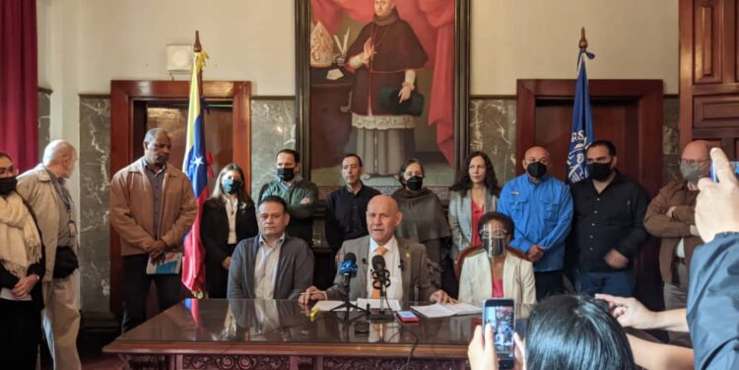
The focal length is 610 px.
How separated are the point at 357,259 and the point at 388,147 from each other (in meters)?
2.09

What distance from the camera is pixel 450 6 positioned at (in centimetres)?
528

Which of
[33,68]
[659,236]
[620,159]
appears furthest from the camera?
[620,159]

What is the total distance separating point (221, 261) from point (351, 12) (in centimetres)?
245

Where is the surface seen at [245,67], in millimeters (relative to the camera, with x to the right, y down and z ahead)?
(-1084, -1028, 5383)

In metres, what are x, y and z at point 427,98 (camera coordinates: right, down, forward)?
(0.50, -0.75, 5.32)

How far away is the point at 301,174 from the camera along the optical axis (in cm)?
526

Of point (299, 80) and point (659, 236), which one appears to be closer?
point (659, 236)

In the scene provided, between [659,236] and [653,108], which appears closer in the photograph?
[659,236]

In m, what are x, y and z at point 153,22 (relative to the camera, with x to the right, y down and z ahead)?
(-1.90, -1.43, 5.40)

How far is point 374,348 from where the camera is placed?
7.52 feet

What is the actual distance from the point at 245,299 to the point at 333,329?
808 millimetres

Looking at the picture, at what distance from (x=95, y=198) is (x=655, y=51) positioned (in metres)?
5.03

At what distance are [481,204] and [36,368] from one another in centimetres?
314

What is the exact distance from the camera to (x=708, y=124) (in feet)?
13.4

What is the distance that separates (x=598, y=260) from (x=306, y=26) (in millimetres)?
3044

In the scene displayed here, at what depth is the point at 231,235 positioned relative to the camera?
4371 mm

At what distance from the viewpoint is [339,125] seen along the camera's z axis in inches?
210

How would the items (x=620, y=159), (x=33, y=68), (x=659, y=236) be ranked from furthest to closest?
(x=620, y=159)
(x=33, y=68)
(x=659, y=236)

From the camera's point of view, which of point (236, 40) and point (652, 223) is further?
point (236, 40)

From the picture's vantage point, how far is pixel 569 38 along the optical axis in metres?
5.29

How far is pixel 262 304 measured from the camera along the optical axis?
120 inches

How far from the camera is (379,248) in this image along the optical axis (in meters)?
3.38
